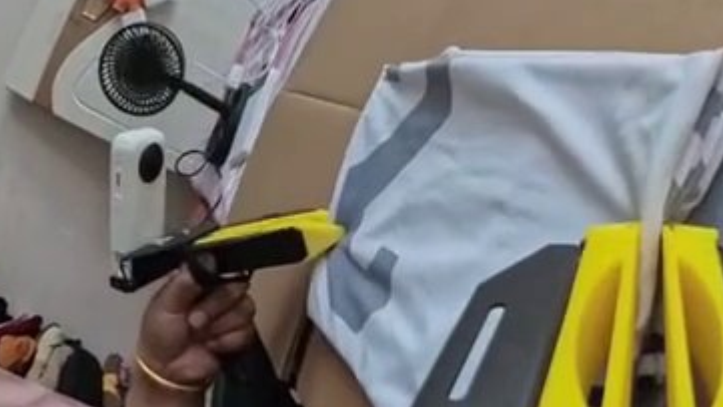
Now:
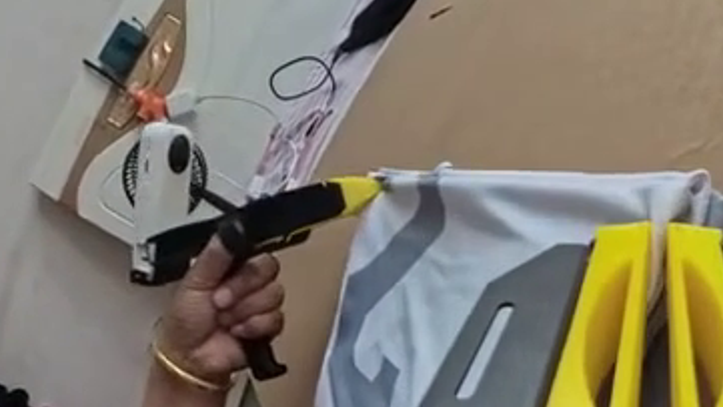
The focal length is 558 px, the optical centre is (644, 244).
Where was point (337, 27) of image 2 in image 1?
out of view
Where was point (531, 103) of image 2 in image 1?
out of view
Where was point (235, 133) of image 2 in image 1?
[213, 21]
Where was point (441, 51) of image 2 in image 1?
out of view
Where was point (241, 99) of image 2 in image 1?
out of view
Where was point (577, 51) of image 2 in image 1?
out of view
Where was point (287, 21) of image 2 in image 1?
out of view
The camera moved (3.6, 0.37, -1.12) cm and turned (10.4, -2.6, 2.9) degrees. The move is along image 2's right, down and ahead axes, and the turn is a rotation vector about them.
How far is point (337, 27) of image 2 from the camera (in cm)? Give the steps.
Match in image 1: out of view, so can't triangulate
Depth by eye ~ 245.5 cm
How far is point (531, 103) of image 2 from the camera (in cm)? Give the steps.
Match in image 1: out of view, so can't triangulate
Depth by eye ~ 65.8 cm
